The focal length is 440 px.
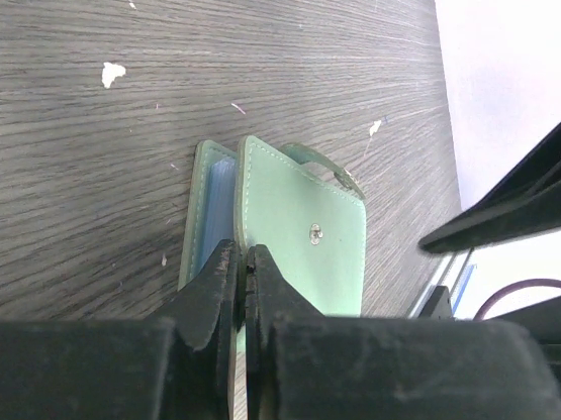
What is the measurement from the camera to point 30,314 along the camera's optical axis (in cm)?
10.6

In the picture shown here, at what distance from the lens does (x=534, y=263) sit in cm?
61.1

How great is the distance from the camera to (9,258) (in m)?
0.103

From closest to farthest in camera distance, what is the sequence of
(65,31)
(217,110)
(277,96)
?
(65,31) < (217,110) < (277,96)

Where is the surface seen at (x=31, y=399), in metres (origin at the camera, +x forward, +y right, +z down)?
(0.030, -0.018, 0.013)

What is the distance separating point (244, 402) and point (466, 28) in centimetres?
54.4

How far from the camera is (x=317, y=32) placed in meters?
0.258

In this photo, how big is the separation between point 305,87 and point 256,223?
11.7 cm

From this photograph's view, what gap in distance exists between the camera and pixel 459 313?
1.681 ft

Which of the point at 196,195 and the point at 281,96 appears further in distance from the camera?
the point at 281,96

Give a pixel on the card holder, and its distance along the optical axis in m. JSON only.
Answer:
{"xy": [303, 231], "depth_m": 0.176}

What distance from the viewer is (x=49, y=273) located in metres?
0.111

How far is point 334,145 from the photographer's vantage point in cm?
26.6

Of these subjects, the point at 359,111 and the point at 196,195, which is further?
the point at 359,111

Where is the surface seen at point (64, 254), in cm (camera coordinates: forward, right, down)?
(11.5, -5.9, 1.2)

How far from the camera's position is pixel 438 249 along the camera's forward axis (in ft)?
0.510

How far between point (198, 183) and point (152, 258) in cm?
3.4

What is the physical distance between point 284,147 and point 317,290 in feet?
0.222
